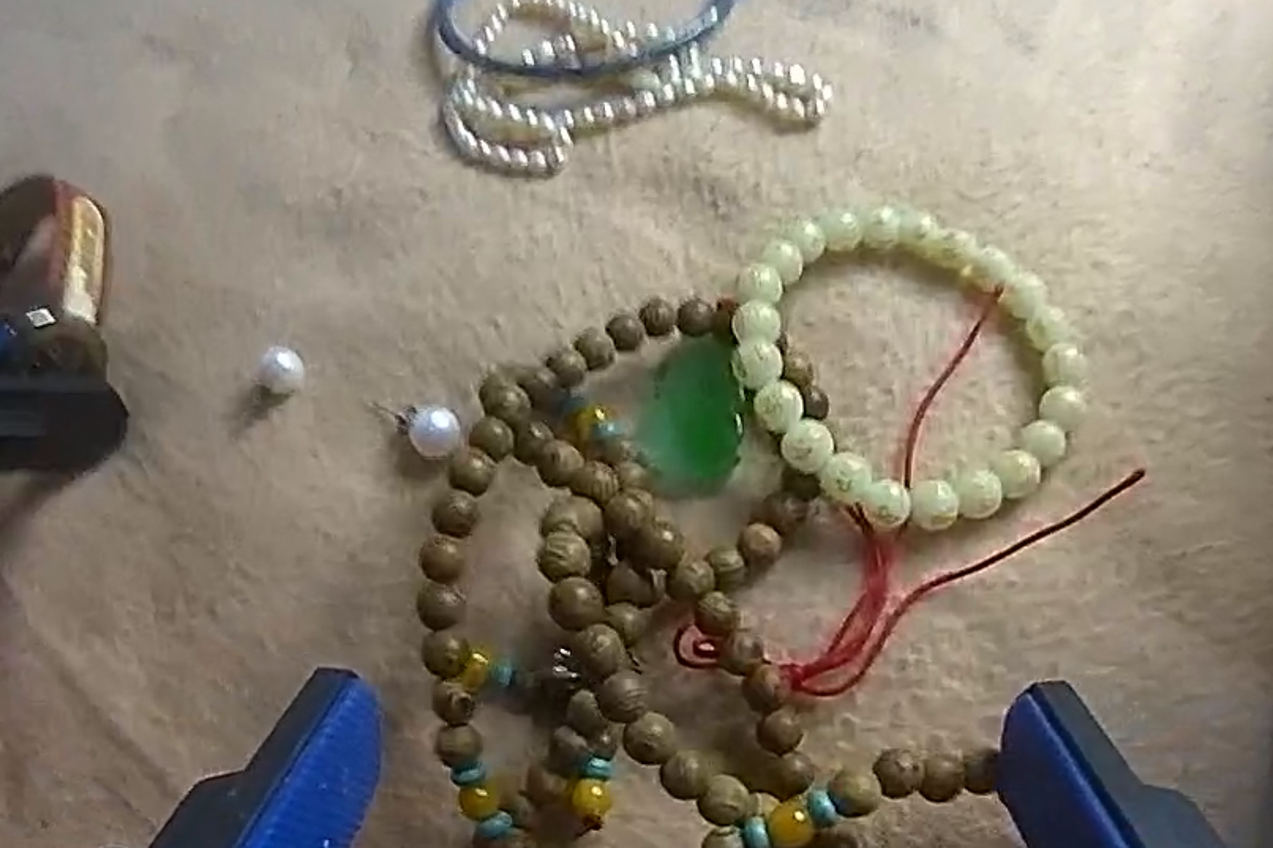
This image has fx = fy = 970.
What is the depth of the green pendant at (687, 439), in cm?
17.2
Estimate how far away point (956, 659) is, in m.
0.139
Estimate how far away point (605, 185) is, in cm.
18.5
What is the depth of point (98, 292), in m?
0.183
